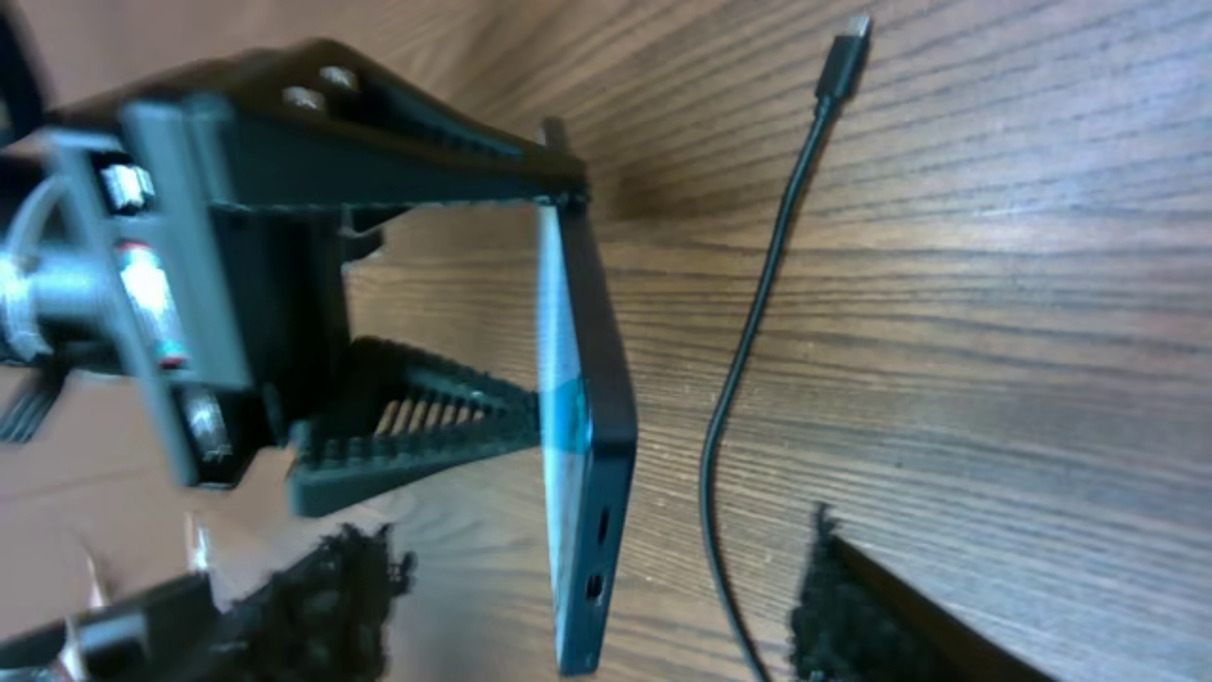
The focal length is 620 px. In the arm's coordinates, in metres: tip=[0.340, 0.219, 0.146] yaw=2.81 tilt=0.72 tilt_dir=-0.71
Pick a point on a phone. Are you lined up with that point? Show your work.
Phone: at (588, 398)
Spot straight below the gripper: (616, 552)
Offset right in the picture ≈ -0.003 m
Offset up in the picture ≈ 0.025 m
Picture right, in the arm's axes = (cos(yaw), sin(yaw)) = (cos(2.81), sin(2.81)) = (-0.946, 0.326)
Picture up, in the arm's axes = (-sin(yaw), cos(yaw)) = (-0.326, -0.946)
Move = offset right * picture right + offset up * picture up = -0.003 * (-0.946, 0.326) + 0.025 * (-0.326, -0.946) = (-0.005, -0.025) m
New position = tip + move = (0.340, 0.219) + (-0.005, -0.025) = (0.335, 0.194) m
Length of the move = sqrt((-0.005)^2 + (-0.025)^2) = 0.025 m
Lined up (within 0.02 m)? 0.025 >= 0.02, so no
